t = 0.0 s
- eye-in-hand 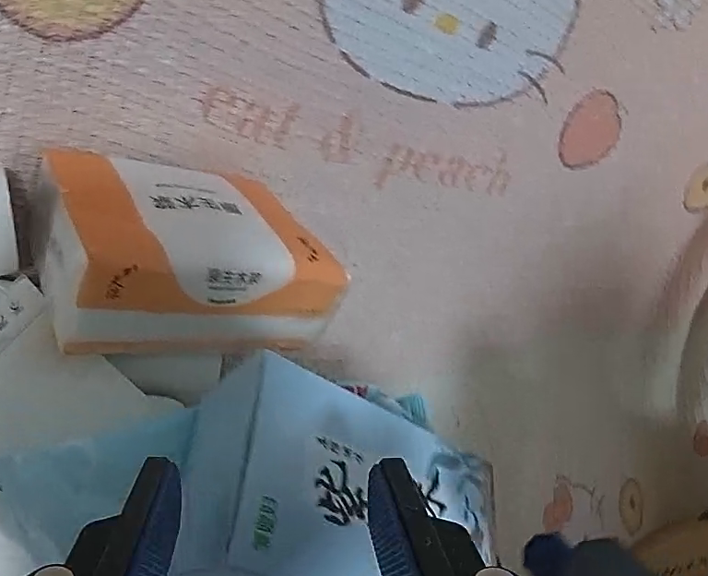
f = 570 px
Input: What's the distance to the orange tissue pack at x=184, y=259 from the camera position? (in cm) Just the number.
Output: 17
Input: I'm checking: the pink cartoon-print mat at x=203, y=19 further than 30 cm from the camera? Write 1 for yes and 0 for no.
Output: 0
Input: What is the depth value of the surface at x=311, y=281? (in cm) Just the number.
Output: 21
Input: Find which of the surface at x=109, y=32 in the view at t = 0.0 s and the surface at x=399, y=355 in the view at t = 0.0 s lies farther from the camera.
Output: surface at x=399, y=355 in the view at t = 0.0 s
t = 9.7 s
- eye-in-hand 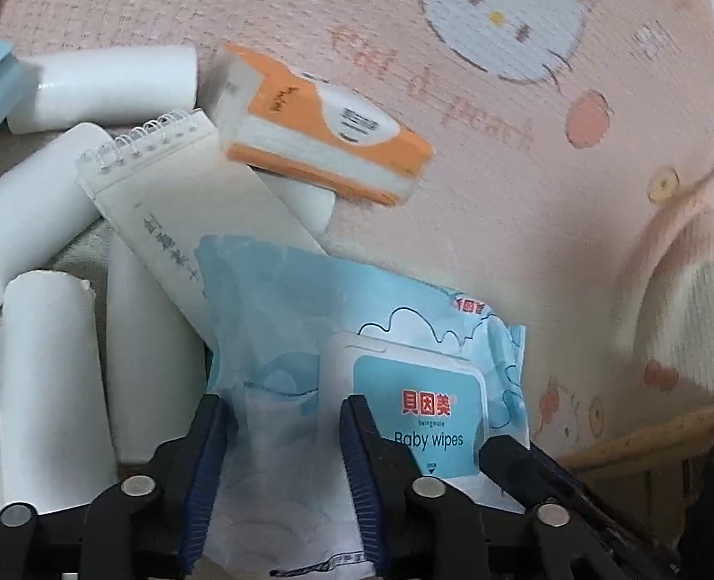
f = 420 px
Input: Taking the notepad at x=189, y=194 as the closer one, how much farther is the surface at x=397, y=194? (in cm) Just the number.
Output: 7
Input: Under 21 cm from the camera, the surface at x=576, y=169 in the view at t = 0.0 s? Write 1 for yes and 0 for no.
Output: 0
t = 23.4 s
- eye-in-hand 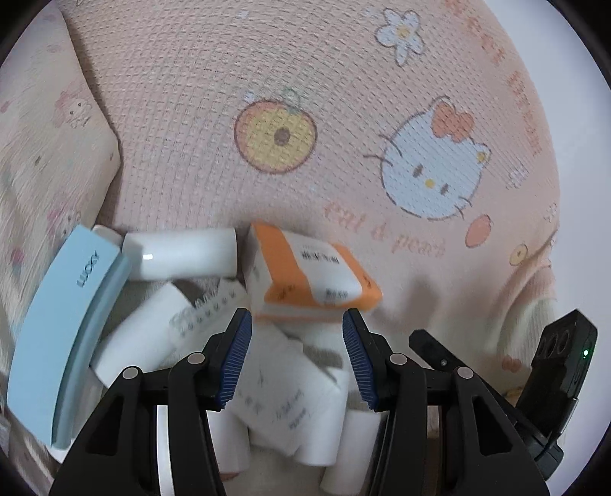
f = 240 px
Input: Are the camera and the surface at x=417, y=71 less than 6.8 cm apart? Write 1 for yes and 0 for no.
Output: 0
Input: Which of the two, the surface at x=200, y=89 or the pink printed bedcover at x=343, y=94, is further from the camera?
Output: pink printed bedcover at x=343, y=94
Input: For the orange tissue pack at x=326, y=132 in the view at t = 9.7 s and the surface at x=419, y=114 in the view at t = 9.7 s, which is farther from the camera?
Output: surface at x=419, y=114 in the view at t = 9.7 s
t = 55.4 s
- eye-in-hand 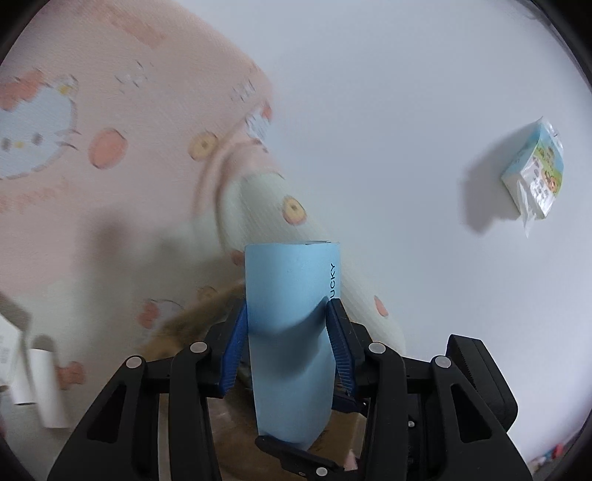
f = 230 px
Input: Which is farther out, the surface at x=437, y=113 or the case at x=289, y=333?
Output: surface at x=437, y=113
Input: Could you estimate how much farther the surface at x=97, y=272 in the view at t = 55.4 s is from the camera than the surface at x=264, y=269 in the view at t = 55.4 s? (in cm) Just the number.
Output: 16
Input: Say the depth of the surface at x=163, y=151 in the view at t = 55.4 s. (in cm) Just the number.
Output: 34
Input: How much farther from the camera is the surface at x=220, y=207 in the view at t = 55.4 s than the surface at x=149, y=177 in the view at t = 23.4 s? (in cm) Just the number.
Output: 28
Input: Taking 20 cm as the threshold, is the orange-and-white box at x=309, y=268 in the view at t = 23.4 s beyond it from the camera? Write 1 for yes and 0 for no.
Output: 0
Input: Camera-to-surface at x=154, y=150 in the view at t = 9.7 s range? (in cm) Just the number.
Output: 16
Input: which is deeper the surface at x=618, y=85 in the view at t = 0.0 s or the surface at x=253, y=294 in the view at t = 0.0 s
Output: surface at x=618, y=85 in the view at t = 0.0 s
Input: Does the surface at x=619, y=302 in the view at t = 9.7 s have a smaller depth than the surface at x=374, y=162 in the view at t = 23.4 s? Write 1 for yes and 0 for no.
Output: 0
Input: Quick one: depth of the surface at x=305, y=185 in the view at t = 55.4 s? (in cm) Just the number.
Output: 49
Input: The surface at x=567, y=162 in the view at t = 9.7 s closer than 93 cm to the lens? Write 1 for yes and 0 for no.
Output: 1
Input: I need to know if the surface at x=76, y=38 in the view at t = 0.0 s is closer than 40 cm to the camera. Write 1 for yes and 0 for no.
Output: 1
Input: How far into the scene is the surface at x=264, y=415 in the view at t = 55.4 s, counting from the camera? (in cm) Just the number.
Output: 12
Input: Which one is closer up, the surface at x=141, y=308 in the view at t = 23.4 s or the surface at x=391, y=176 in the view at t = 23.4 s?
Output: surface at x=141, y=308 in the view at t = 23.4 s
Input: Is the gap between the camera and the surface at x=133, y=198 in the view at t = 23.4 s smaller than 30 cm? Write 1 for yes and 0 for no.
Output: 1
